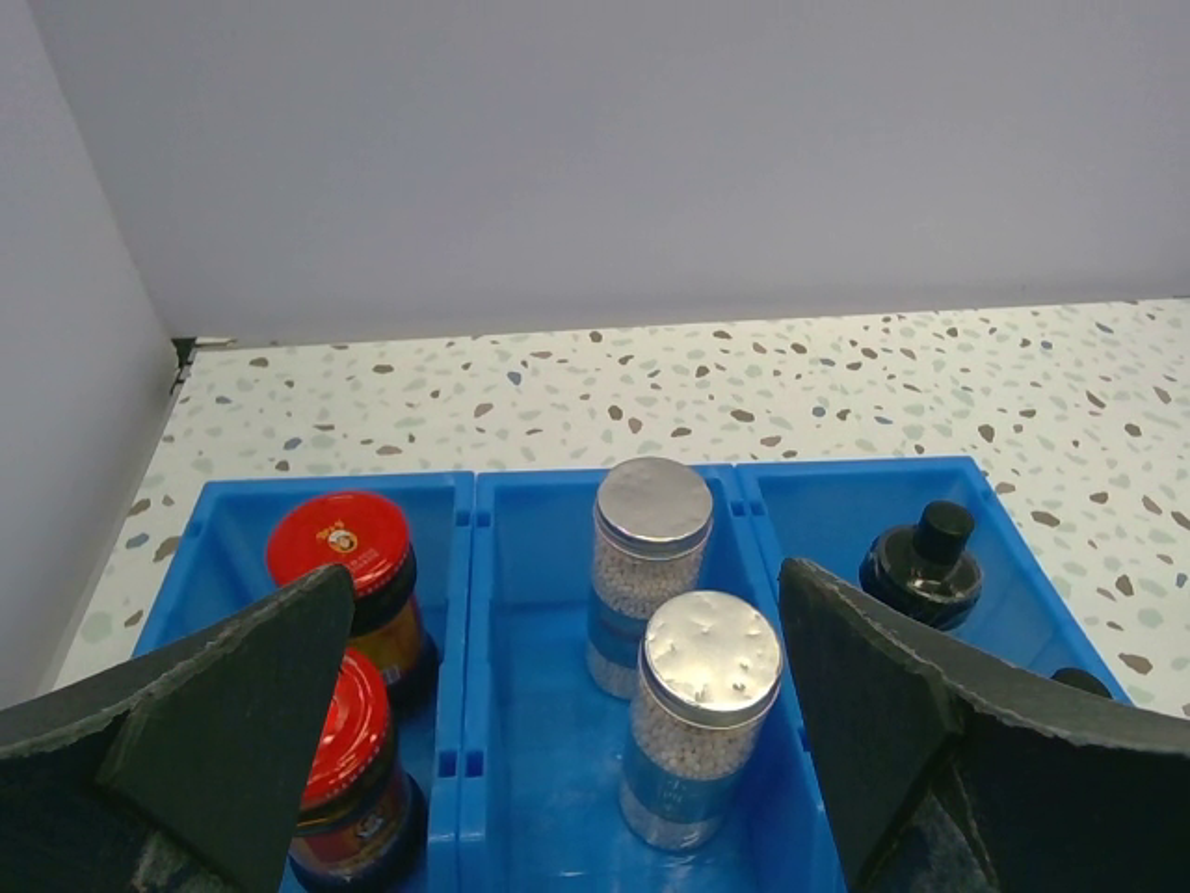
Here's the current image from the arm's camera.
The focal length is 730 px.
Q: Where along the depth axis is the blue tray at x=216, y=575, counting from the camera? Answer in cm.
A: 39.2
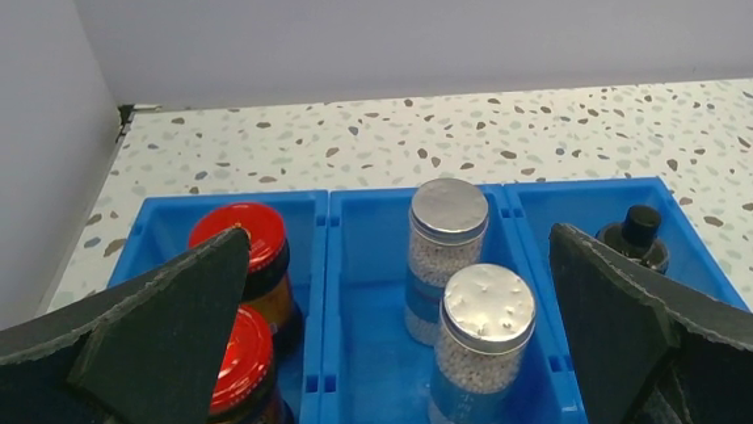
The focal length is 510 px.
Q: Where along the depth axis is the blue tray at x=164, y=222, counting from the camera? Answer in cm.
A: 42.2
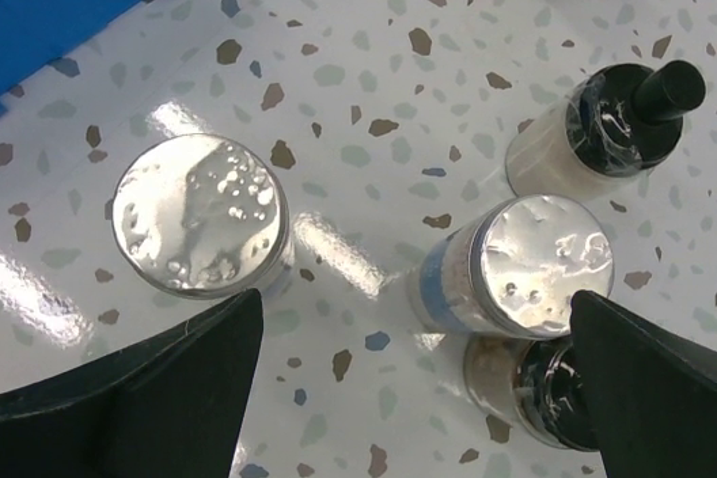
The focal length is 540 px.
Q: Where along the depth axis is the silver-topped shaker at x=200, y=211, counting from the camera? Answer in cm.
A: 18.3
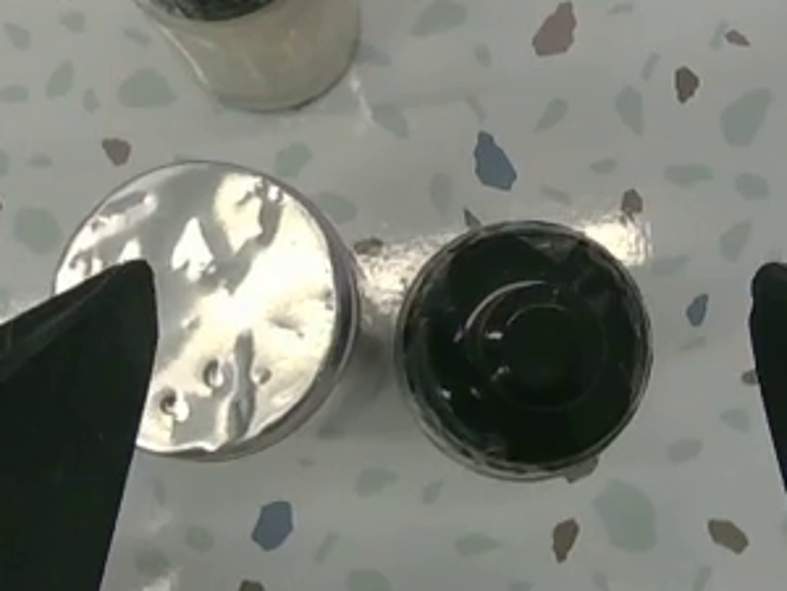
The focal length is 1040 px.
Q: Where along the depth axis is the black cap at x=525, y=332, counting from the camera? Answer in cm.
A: 20.5
